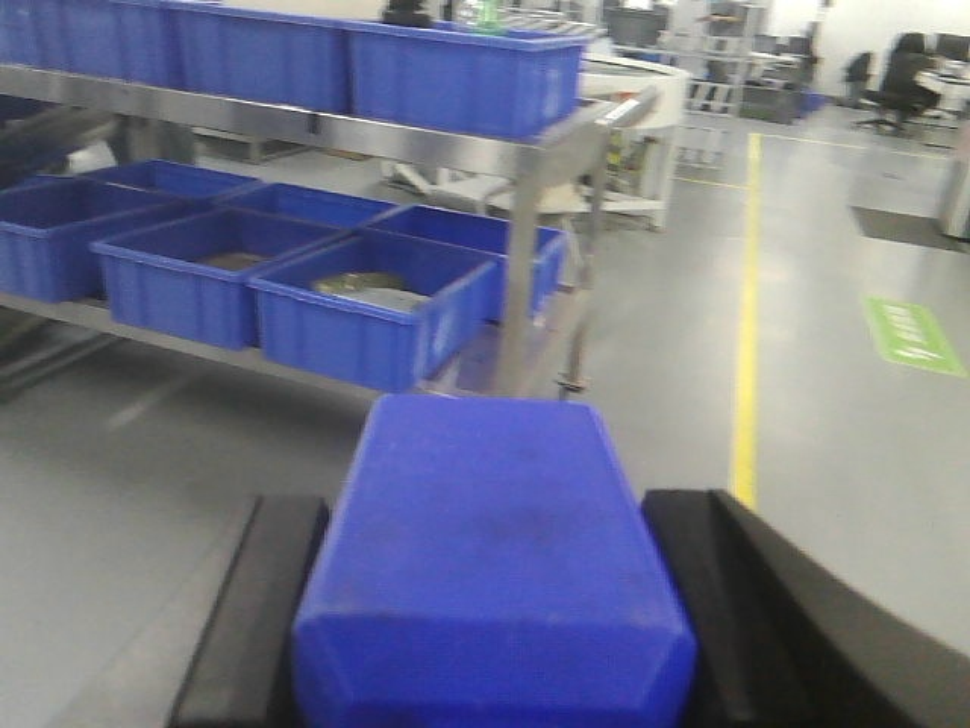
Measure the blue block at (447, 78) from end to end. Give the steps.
Physical size: about 38.4 cm
Edges: (354, 70), (576, 90)
Size in the image = sqrt((576 - 354)^2 + (90 - 70)^2) = 223 px
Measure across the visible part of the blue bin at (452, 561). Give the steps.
Physical size: about 4.2 cm
Edges: (317, 561), (663, 561)
Size in the image = 663 - 317 = 346 px
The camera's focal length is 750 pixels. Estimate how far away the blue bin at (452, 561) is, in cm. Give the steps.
Depth = focal length * physical size / size in the image = 750 * 4.2 / 346 = 9.1 cm
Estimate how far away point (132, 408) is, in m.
2.078
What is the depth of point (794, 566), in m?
0.091
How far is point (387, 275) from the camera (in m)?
1.667
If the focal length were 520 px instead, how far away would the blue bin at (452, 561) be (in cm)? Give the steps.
Depth = focal length * physical size / size in the image = 520 * 4.2 / 346 = 6.3 cm
